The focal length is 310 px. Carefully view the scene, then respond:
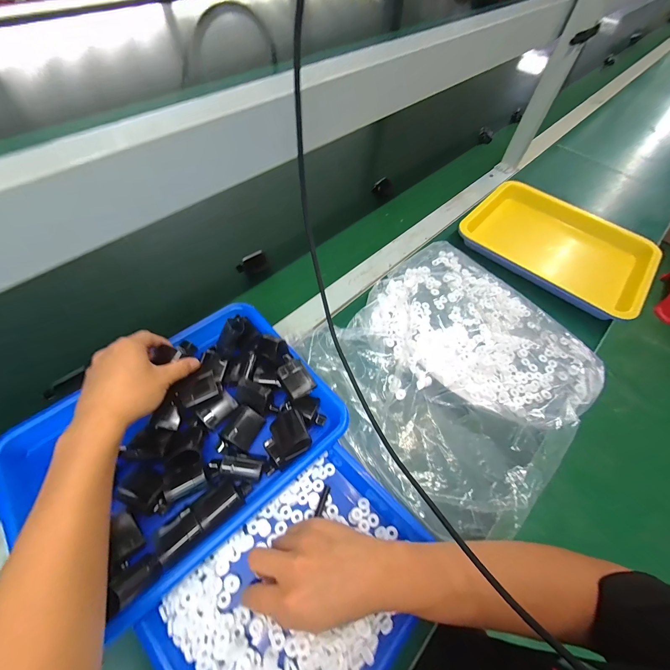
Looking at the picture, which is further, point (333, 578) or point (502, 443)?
point (502, 443)

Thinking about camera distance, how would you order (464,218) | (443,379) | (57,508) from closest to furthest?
(57,508), (443,379), (464,218)

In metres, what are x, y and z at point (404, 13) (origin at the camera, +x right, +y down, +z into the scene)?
(0.189, -0.880, 0.851)

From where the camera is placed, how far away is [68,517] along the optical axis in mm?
219

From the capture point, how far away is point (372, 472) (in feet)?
1.265

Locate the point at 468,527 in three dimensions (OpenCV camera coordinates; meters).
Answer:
(0.157, 0.227, 0.366)

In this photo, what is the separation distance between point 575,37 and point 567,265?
0.453m

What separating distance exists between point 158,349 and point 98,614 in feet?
0.818

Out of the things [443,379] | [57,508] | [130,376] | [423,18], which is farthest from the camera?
[423,18]

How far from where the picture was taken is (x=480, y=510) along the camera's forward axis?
0.371 meters

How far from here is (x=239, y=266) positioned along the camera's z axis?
571 mm

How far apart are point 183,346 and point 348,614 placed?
32.9 centimetres

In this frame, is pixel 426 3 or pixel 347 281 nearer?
pixel 347 281

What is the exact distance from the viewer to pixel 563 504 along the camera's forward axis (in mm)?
1234

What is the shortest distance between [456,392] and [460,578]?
22.5cm

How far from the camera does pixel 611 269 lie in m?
0.674

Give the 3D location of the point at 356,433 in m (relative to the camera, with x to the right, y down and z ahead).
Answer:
(0.028, 0.130, 0.410)

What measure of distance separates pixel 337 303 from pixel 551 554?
0.419 m

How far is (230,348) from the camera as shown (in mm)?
409

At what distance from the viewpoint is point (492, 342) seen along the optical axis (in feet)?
1.664

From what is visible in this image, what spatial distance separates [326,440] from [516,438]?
0.806 ft

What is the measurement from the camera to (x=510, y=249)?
81.2 centimetres

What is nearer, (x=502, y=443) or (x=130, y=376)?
(x=130, y=376)
